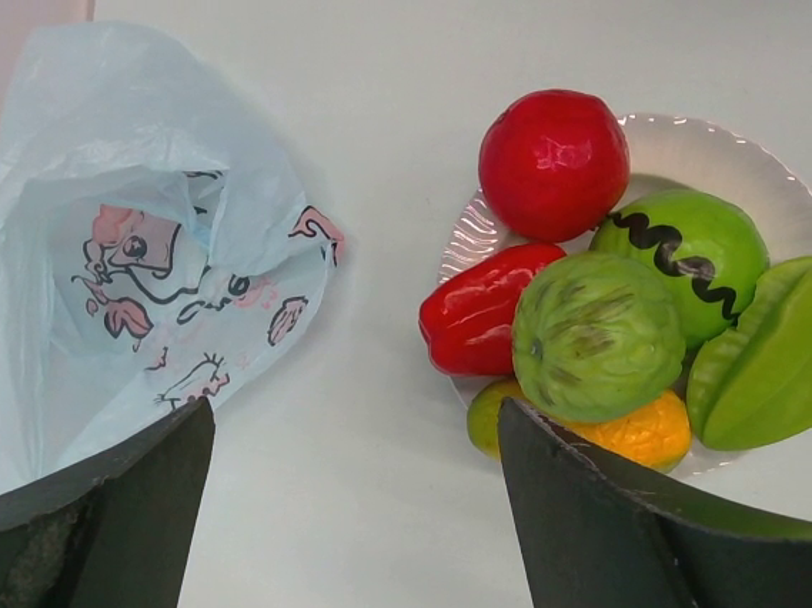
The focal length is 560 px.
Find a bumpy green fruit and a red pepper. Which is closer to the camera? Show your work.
Bumpy green fruit: pixel (598, 334), depth ≈ 21.0 cm
Red pepper: pixel (467, 314), depth ≈ 29.5 cm
Depths: 21.0 < 29.5
Answer: bumpy green fruit
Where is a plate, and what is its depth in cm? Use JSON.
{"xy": [677, 150], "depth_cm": 30.1}
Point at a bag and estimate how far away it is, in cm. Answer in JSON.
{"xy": [160, 257], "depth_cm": 51.9}
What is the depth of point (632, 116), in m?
0.308
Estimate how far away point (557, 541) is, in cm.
10.7
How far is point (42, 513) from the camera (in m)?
0.076
